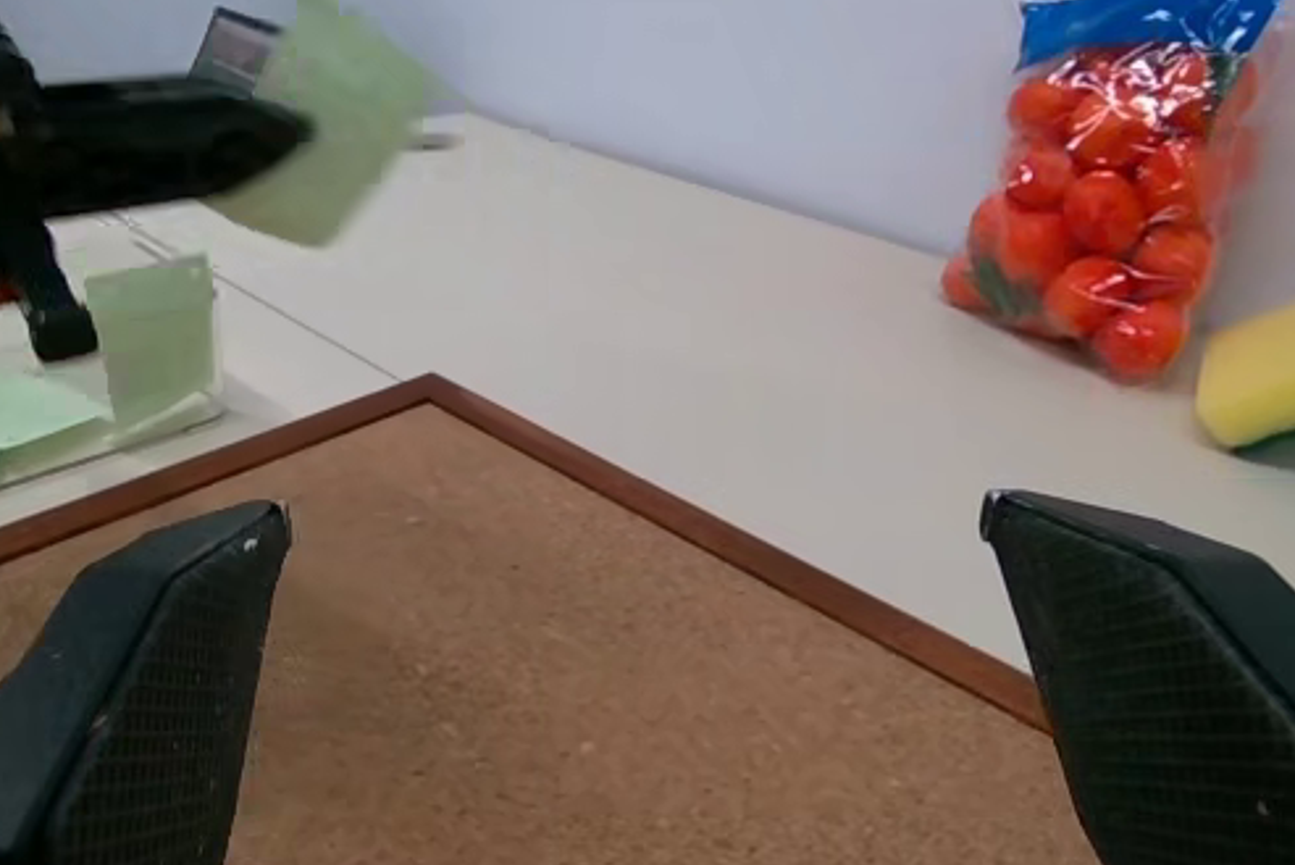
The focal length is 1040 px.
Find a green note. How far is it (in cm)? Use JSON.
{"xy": [319, 114], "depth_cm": 28.6}
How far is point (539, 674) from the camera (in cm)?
29.0
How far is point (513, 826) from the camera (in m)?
0.244
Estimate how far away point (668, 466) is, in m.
0.423
